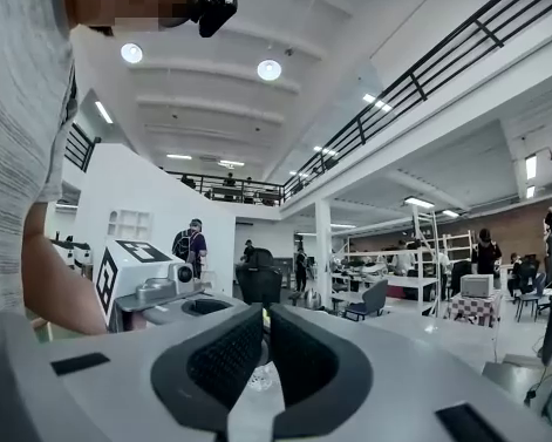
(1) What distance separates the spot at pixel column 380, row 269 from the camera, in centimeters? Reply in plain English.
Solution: From where the picture was taken, the spot at pixel column 380, row 269 is about 258.7 cm away.
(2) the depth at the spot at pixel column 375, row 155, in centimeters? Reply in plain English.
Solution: From the lens, the spot at pixel column 375, row 155 is about 245.6 cm away.
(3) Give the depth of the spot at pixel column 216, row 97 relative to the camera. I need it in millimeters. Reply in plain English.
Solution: From where the picture was taken, the spot at pixel column 216, row 97 is about 4689 mm away.
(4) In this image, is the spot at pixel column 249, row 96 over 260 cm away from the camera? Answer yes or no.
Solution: yes
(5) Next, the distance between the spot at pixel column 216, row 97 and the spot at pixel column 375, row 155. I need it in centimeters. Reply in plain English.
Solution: The segment joining the spot at pixel column 216, row 97 and the spot at pixel column 375, row 155 has a length of 497.7 cm.
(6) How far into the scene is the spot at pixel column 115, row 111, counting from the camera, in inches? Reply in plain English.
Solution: Along the camera's viewing axis, the spot at pixel column 115, row 111 is 135.4 in out.
